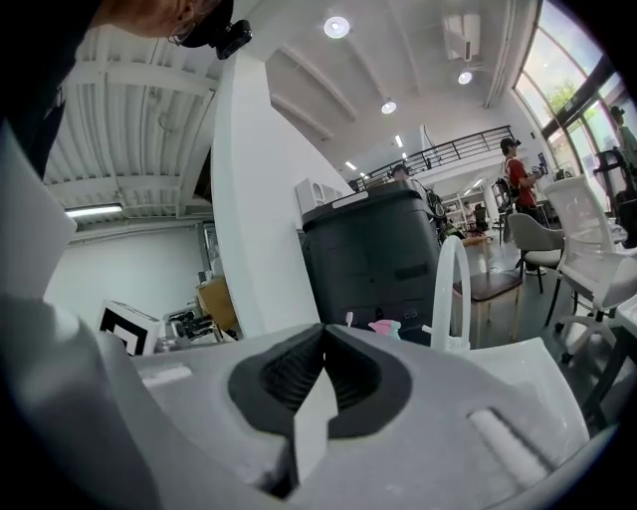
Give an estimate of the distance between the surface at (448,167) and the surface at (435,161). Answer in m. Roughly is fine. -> Best guess: 0.5 m.
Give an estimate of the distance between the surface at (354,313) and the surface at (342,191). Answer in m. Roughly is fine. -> Best guess: 3.0 m.
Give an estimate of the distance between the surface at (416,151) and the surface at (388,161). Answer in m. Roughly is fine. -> Best guess: 1.2 m.
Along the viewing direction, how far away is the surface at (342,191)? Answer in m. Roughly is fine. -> Estimated at 3.1 m.
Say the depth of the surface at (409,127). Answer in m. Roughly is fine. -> Its depth is about 4.2 m.
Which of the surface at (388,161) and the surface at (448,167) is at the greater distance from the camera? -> The surface at (388,161) is deeper.
